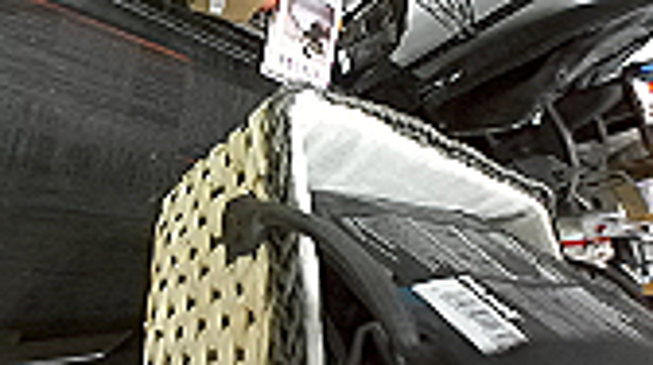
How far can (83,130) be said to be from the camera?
685 millimetres

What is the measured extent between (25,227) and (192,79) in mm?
473

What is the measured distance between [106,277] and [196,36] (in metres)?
0.621

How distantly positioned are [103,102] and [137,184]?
0.596ft

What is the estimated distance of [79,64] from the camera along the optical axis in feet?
2.310

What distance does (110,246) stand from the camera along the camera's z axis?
68.4 centimetres

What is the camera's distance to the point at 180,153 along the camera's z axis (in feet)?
2.644

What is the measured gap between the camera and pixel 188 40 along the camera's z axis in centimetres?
88.2

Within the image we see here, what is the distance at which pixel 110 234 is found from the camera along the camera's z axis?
0.689 metres

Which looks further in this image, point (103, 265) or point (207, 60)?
point (207, 60)

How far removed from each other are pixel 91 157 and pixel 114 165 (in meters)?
0.043

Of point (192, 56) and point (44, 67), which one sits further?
point (192, 56)

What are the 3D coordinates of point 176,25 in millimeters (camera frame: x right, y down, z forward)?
(-364, -420, 870)

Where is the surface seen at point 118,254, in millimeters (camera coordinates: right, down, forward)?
(-405, 124, 690)

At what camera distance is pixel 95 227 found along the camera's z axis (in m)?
0.670

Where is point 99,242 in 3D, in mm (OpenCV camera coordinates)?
(-432, 98, 671)

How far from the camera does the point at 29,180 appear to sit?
62.5cm

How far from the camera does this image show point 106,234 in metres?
0.685

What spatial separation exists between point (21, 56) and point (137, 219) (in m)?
0.366

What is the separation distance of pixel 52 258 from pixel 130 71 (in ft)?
1.371
